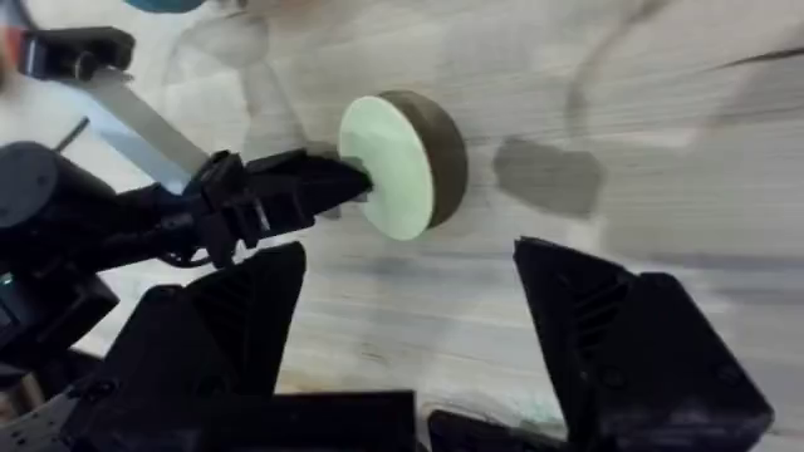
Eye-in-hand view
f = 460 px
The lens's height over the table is 31.3 centimeters.
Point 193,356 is 26.6 centimeters above the table.
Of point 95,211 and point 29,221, point 95,211 is lower.
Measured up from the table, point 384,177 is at 1.9 centimeters.
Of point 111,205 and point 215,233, point 215,233 is lower.
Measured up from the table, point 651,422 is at 23.7 centimeters.
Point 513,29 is 0.0 centimeters above the table.
